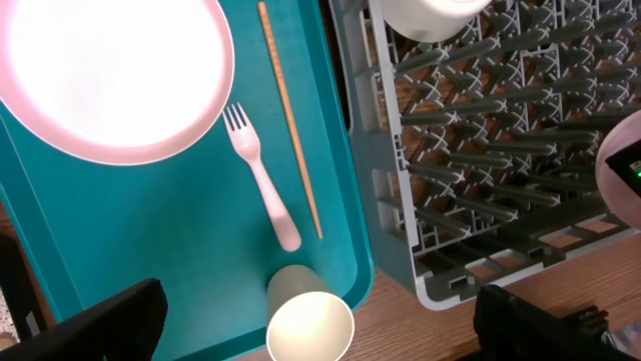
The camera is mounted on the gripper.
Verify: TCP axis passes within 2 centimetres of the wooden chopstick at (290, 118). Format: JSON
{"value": false}
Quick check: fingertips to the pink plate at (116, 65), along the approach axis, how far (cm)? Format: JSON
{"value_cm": 22.1}
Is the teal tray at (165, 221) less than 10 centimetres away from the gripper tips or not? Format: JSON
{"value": false}
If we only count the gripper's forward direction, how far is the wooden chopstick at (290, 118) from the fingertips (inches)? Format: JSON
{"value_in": 9.7}
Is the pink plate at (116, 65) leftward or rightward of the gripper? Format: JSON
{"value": "left"}
